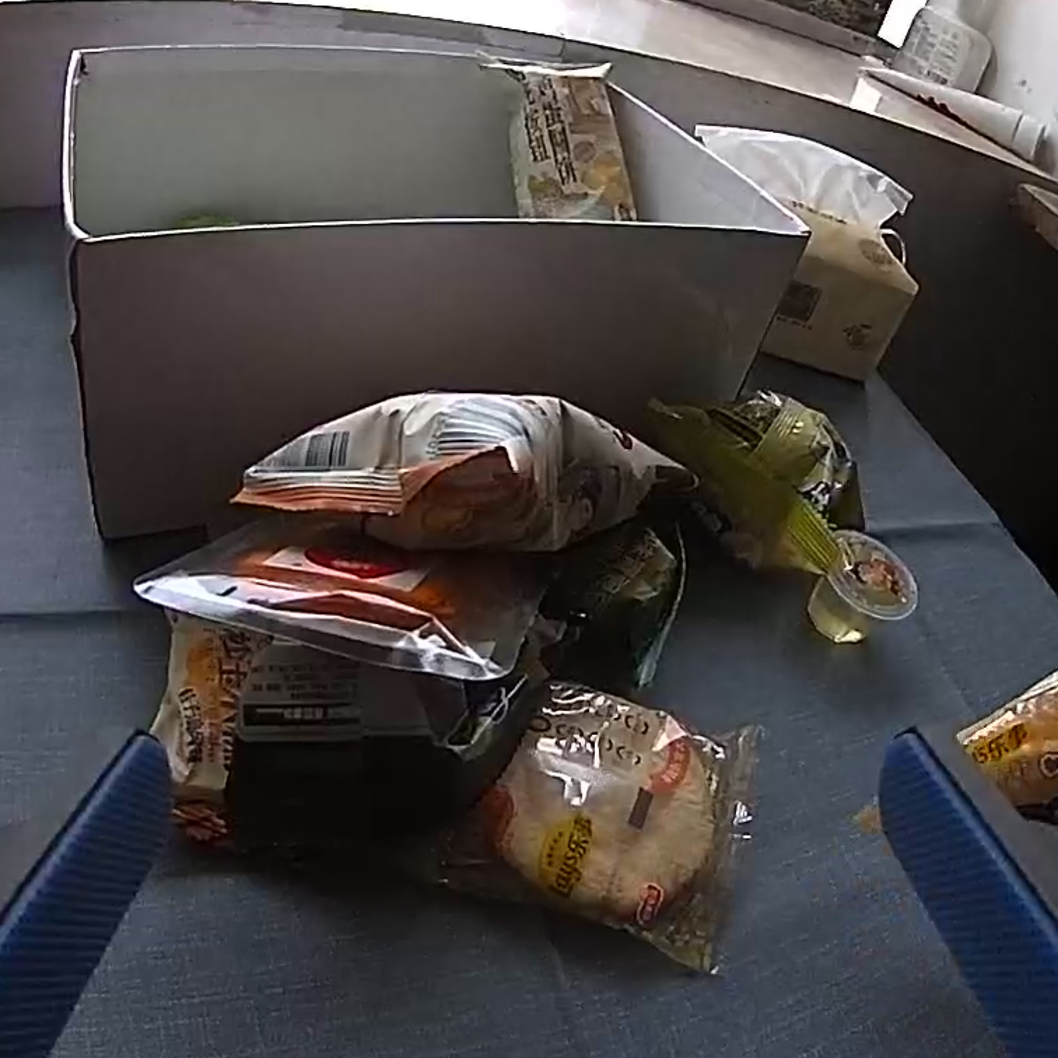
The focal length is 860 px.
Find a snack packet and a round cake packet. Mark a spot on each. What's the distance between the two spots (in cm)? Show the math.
Snack packet: at (570, 158), depth ≈ 41.2 cm
Round cake packet: at (619, 815), depth ≈ 23.6 cm
Gap across the image ≈ 25.9 cm
Depth gap = 41.2 − 23.6 = 17.6 cm
Distance = √(gap across the image² + depth gap²) = √(25.9² + 17.6²) = 31.3 cm
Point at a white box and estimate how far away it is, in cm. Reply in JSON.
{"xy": [406, 311], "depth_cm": 27.8}
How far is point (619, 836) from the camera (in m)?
0.231
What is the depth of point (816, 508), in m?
0.328
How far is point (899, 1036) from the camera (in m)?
0.214
